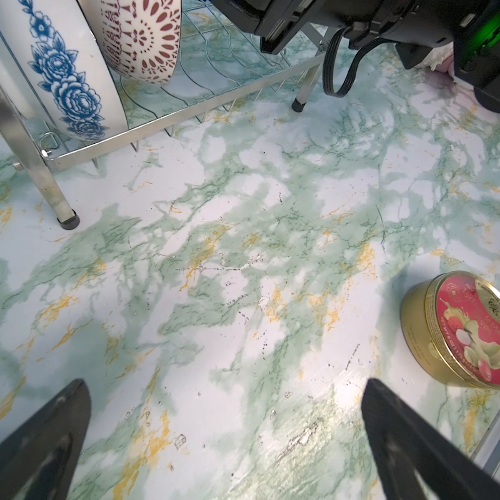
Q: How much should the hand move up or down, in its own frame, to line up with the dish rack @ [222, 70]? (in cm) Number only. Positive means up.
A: 10.3
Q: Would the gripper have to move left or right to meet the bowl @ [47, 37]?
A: left
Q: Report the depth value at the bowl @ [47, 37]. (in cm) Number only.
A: 15.1
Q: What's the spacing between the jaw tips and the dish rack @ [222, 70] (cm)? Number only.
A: 38.8
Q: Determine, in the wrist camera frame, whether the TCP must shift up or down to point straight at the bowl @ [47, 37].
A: up
